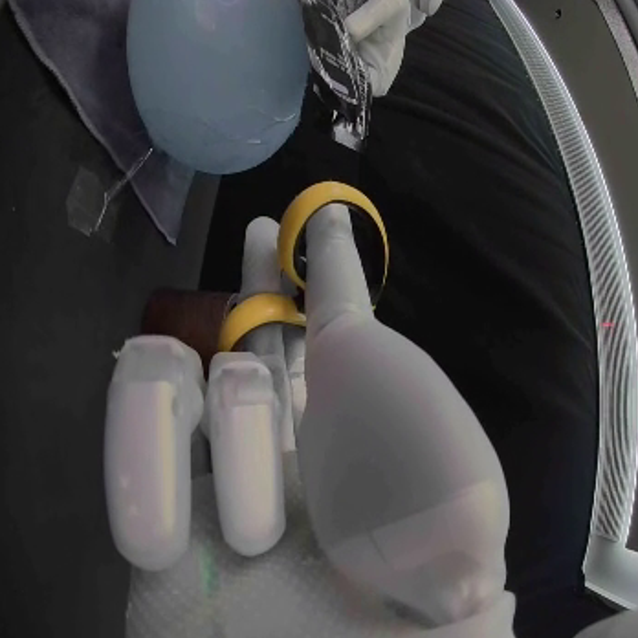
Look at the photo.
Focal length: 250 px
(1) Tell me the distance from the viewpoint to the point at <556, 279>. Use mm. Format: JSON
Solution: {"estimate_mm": 796}
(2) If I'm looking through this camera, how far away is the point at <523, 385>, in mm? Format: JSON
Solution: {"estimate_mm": 720}
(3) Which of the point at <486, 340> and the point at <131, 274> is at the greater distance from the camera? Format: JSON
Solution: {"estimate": "point at <486, 340>"}
